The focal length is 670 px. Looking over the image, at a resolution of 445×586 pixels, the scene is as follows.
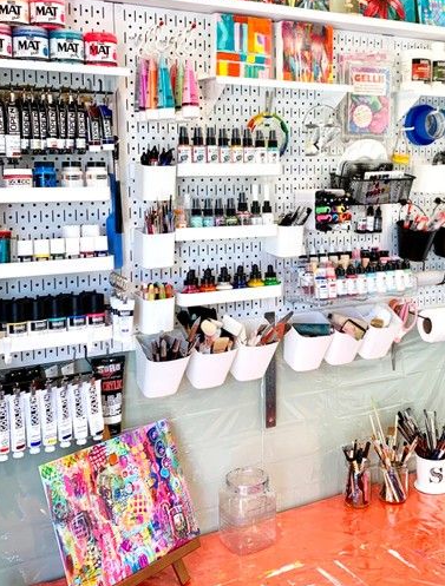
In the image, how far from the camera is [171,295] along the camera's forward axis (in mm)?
1493

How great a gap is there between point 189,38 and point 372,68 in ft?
1.66

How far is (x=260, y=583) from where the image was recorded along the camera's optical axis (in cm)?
150

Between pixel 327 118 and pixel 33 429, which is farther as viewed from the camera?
pixel 327 118

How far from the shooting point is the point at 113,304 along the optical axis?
4.77ft

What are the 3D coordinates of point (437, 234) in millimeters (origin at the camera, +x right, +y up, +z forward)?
(600, 164, 1840)

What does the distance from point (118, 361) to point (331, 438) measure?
0.69 metres

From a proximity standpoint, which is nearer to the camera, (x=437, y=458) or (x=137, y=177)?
(x=137, y=177)

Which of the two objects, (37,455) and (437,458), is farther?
(437,458)

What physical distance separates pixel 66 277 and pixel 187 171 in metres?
0.35

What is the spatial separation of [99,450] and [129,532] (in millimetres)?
177

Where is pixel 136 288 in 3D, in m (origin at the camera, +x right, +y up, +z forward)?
(-0.19, 0.01, 1.51)

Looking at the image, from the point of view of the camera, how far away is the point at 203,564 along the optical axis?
5.22ft

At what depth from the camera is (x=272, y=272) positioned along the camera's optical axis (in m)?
1.62

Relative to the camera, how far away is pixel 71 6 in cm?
138

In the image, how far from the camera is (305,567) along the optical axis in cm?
155

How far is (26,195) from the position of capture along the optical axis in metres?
1.30

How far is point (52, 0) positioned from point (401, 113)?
0.97 m

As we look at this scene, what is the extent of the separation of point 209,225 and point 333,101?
47 cm

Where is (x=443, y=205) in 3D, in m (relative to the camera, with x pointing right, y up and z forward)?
(0.63, 0.25, 1.89)

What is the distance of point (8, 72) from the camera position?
1335 millimetres
